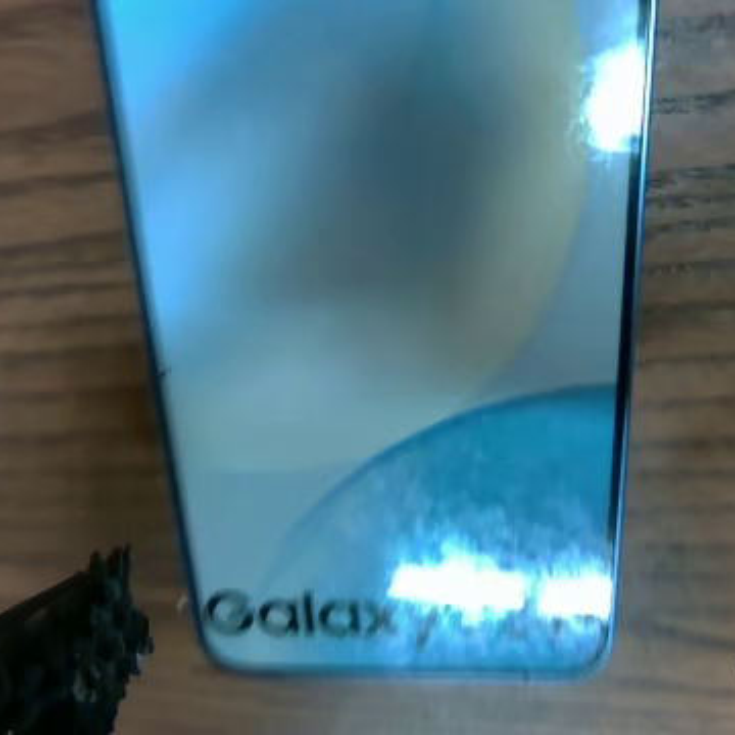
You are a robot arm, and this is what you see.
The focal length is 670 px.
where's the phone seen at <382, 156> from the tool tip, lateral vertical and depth Go 0.9 centimetres to the left, 5.8 centimetres up and 2.7 centimetres forward.
